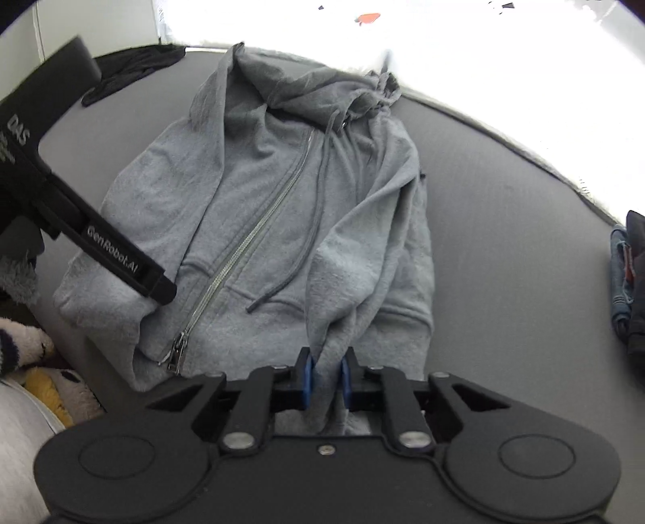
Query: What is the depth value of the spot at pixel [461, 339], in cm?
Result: Approximately 28 cm.
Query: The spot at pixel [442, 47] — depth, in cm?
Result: Approximately 42 cm.
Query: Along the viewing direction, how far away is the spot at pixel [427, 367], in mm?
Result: Approximately 253 mm.
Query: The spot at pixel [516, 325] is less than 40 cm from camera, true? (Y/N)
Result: Y.
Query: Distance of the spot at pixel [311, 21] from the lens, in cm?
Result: Approximately 50 cm.
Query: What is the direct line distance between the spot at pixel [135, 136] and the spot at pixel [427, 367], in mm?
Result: Approximately 519 mm.
